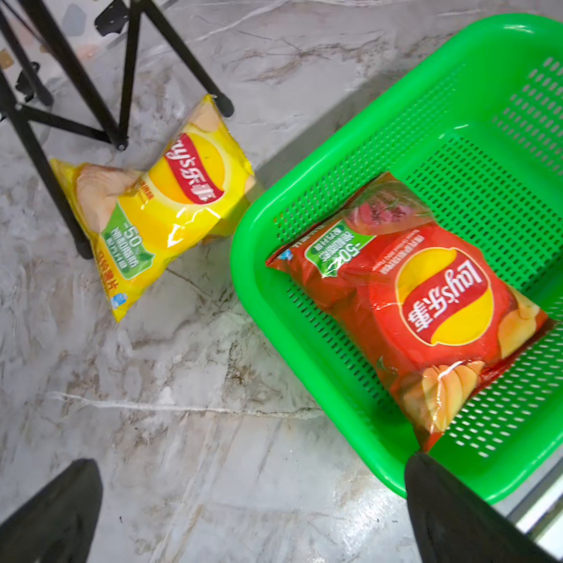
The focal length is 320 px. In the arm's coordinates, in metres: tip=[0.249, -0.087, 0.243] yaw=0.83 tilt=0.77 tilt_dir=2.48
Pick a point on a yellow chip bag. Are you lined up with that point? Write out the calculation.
Yellow chip bag: pixel (146, 216)
Where the gripper would land, going straight down: (269, 418)
Offset right in the picture ≈ -0.105 m
Offset up in the picture ≈ 0.165 m
Picture right, in the arm's axes = (cos(yaw), sin(yaw)) = (cos(0.83), sin(0.83)) = (0.675, 0.738)
Picture up, in the arm's axes = (-sin(yaw), cos(yaw)) = (-0.738, 0.675)
Move = offset right * picture right + offset up * picture up = -0.105 * (0.675, 0.738) + 0.165 * (-0.738, 0.675) = (-0.193, 0.034) m
New position = tip + move = (0.249, -0.087) + (-0.193, 0.034) = (0.056, -0.053) m
Distance to move = sqrt((-0.193)^2 + 0.034^2) = 0.196 m
Lined up (within 0.02 m)? 0.196 >= 0.02, so no
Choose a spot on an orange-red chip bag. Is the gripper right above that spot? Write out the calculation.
Orange-red chip bag: pixel (440, 325)
Where the gripper would land, going straight down: (269, 418)
Offset right in the picture ≈ 0.137 m
Offset up in the picture ≈ 0.068 m
Picture right, in the arm's axes = (cos(yaw), sin(yaw)) = (cos(0.83), sin(0.83)) = (0.675, 0.738)
Picture up, in the arm's axes = (-sin(yaw), cos(yaw)) = (-0.738, 0.675)
Move = offset right * picture right + offset up * picture up = 0.137 * (0.675, 0.738) + 0.068 * (-0.738, 0.675) = (0.042, 0.147) m
New position = tip + move = (0.249, -0.087) + (0.042, 0.147) = (0.291, 0.060) m
Distance to move = sqrt(0.042^2 + 0.147^2) = 0.153 m
Lined up (within 0.02 m)? 0.153 >= 0.02, so no
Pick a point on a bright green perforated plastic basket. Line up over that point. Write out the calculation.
Bright green perforated plastic basket: pixel (552, 157)
Where the gripper would land, going straight down: (269, 418)
Offset right in the picture ≈ 0.299 m
Offset up in the picture ≈ 0.239 m
Picture right, in the arm's axes = (cos(yaw), sin(yaw)) = (cos(0.83), sin(0.83)) = (0.675, 0.738)
Picture up, in the arm's axes = (-sin(yaw), cos(yaw)) = (-0.738, 0.675)
Move = offset right * picture right + offset up * picture up = 0.299 * (0.675, 0.738) + 0.239 * (-0.738, 0.675) = (0.025, 0.382) m
New position = tip + move = (0.249, -0.087) + (0.025, 0.382) = (0.274, 0.295) m
Distance to move = sqrt(0.025^2 + 0.382^2) = 0.383 m
Already lined up (within 0.02 m)? 0.383 >= 0.02, so no
